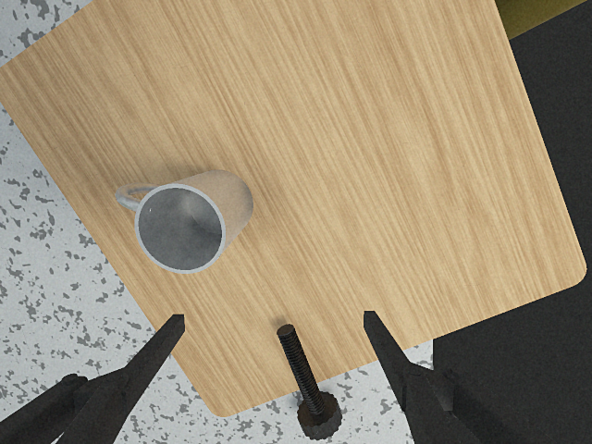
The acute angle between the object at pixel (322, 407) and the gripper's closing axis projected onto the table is 71°.
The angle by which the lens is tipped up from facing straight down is 15°.
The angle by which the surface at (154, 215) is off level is 90°.
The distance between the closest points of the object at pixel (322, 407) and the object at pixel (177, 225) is 4.3 in.
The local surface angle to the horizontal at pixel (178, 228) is 90°.
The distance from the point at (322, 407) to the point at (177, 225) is 9.8 in.
